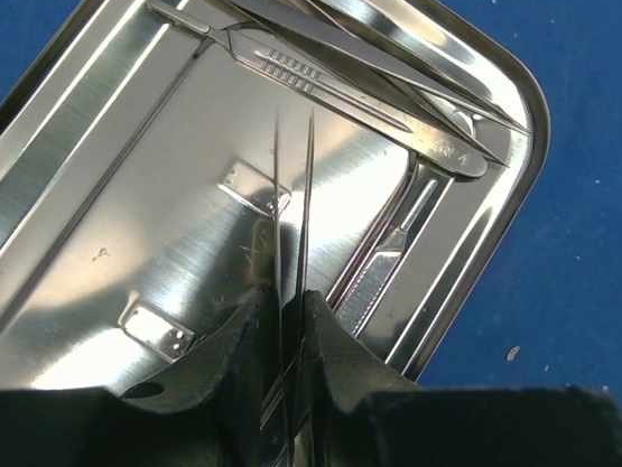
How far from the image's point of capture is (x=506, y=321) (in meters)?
0.160

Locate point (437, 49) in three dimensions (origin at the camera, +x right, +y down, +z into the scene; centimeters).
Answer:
(4.7, -6.8, 15.9)

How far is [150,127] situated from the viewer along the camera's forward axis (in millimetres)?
152

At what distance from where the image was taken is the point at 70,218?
0.486ft

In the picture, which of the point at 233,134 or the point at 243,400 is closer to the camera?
the point at 243,400

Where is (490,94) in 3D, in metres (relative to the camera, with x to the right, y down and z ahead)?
(0.066, -0.052, 0.160)

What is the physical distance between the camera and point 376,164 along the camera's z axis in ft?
0.516

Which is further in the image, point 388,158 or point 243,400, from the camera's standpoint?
point 388,158

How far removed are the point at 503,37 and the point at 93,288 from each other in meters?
0.177

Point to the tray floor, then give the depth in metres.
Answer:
(93, 176), 0.150 metres

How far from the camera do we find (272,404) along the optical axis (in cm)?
14.5

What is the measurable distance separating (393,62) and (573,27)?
0.077 metres

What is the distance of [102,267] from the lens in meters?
0.148

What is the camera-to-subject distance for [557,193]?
0.164m

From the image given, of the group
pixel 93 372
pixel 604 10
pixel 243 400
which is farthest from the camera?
pixel 604 10

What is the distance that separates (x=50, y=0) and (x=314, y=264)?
132mm

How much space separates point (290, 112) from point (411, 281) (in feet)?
0.244

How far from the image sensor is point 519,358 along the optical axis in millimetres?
160
